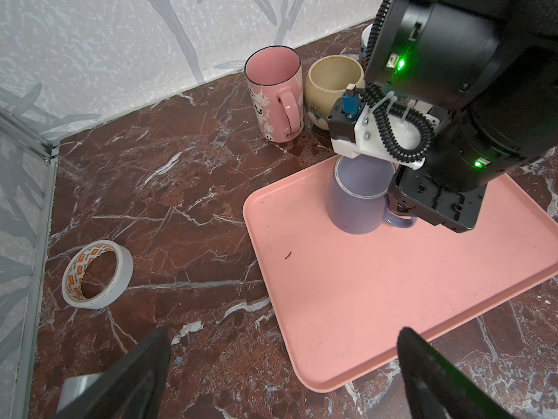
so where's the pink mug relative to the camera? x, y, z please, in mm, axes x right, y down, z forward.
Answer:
-19, -220, 384
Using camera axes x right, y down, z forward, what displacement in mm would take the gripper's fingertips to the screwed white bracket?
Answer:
75, -105, 119
